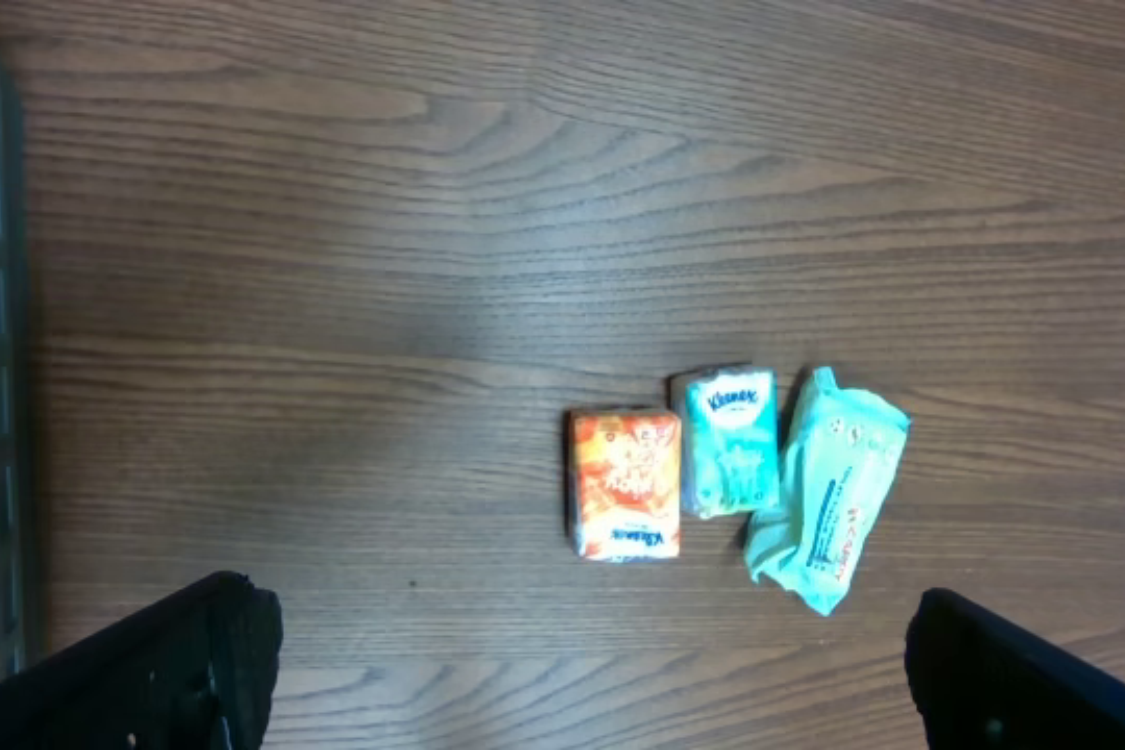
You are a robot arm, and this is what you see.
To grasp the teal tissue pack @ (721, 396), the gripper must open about 4.8 centimeters.
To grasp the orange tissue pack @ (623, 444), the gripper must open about 5.3 centimeters.
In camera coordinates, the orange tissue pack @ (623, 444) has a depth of 32.8 centimeters.
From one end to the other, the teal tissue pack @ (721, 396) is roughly 7.4 centimeters.
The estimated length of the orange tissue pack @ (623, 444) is 7.6 centimeters.
